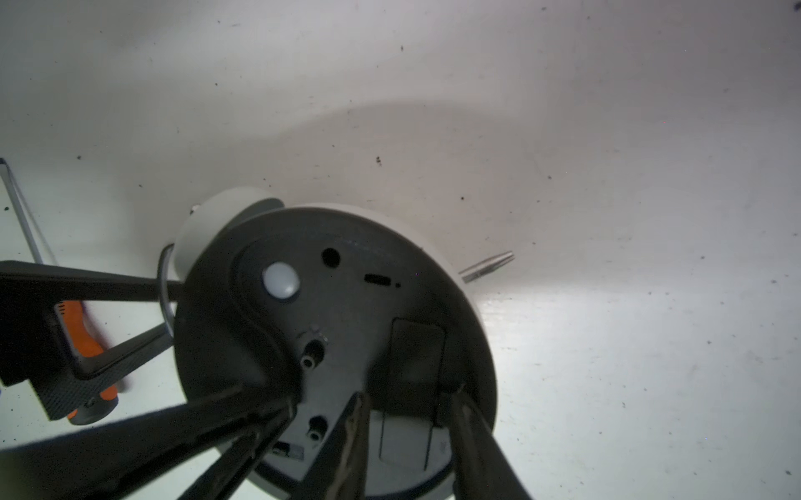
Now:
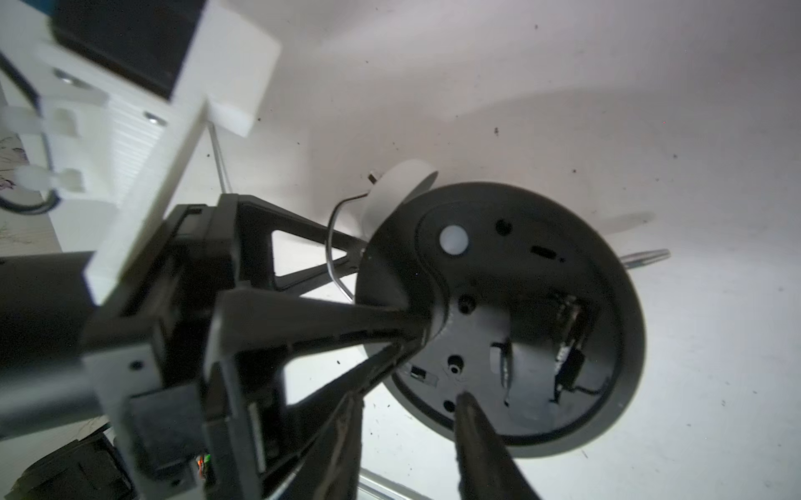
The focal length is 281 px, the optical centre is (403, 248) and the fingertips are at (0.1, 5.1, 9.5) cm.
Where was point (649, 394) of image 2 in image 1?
[561, 410]
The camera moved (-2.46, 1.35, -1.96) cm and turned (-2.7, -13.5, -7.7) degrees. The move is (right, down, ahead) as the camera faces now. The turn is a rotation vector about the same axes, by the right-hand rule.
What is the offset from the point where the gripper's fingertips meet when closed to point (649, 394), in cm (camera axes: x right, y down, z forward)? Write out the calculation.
In image 1: (561, 410)
Lens distortion: small
Without the rotation = (561, 410) rotated by (2.7, 13.5, 7.7) degrees = (628, 446)
Parallax in y = 446 − 394 = 52 px
Pixels from centre = 446 − 248 = 198 px
Depth = (focal length × move down − pixels from centre × move ahead) / parallax = (281 × 1.35 − 198 × (-1.96)) / 52 = (379.35 − (-388.08)) / 52 = 767.43 / 52 = 14.8 cm
Right of the camera ≈ 13.0 cm
Down from the camera ≈ 7.2 cm
From the fingertips = (right, down, depth) − fingertips = (13.0, 7.2, 14.8) − (0.1, 5.1, 9.5) = (12.9, 2.1, 5.3) cm
Would the fingertips close on that exact spot? no
